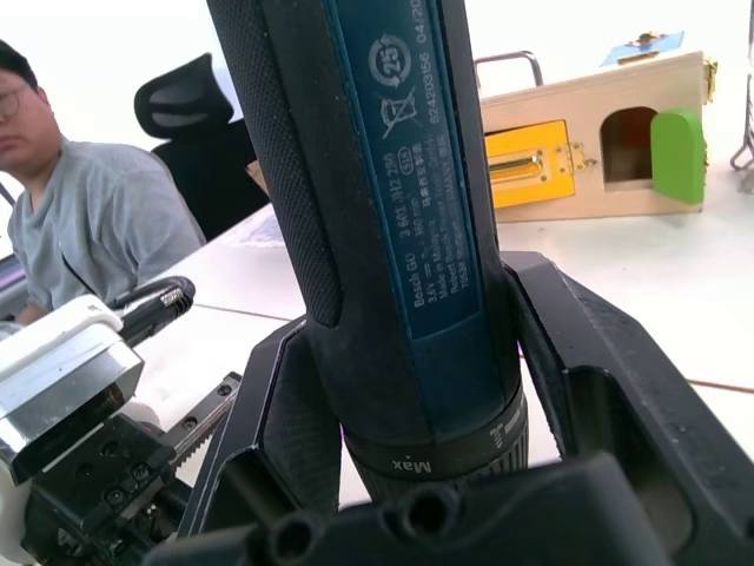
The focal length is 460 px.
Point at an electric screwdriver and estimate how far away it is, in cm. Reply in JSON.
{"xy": [383, 199], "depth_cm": 6.0}
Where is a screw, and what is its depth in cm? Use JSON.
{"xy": [116, 495], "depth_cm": 14.9}
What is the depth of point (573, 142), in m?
0.38
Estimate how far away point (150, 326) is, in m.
0.15
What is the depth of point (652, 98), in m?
0.33
